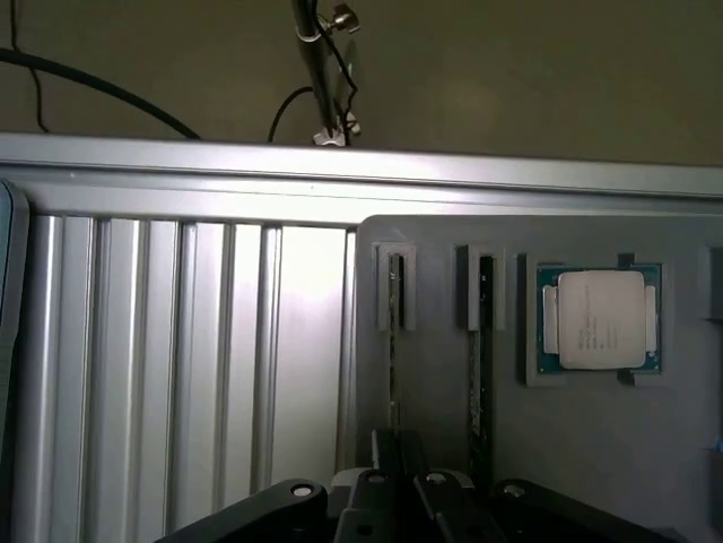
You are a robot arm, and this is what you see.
range to the grey parts tray at (589, 451): 20.2 centimetres
range to the slatted aluminium table at (171, 362): 20.5 centimetres
range to the processor at (600, 320): 18.9 centimetres
range to the ram at (393, 327): 19.5 centimetres
range to pixel (458, 239): 20.2 centimetres
range to pixel (623, 144): 107.8 centimetres
pixel (459, 192) distance from viewpoint: 21.4 centimetres
sensor-to-pixel (164, 396) distance: 20.5 centimetres
